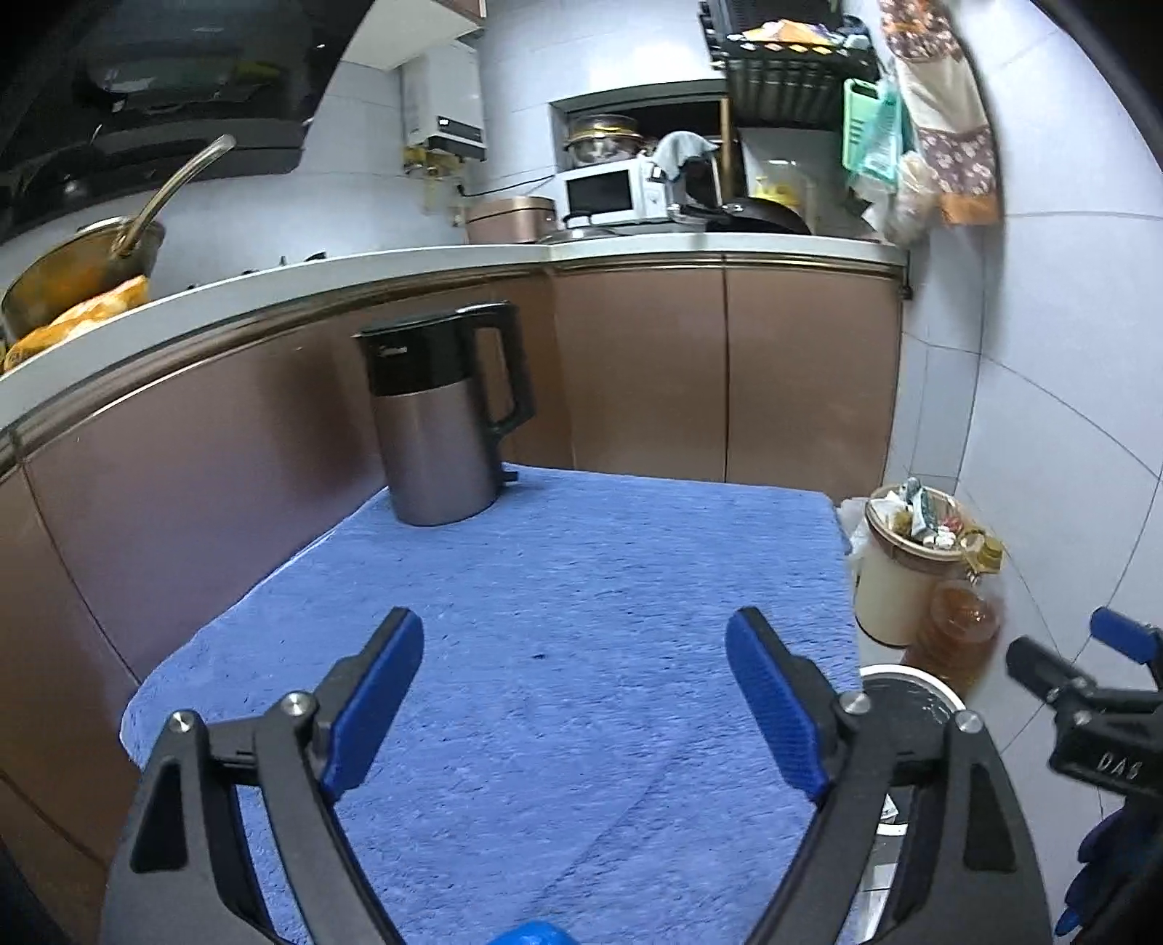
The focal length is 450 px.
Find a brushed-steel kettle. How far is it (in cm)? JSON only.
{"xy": [437, 435], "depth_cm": 48.5}
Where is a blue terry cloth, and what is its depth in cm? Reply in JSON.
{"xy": [575, 765], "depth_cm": 23.5}
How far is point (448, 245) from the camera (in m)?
1.49
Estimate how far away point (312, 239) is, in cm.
94.2
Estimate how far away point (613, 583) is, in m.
0.39
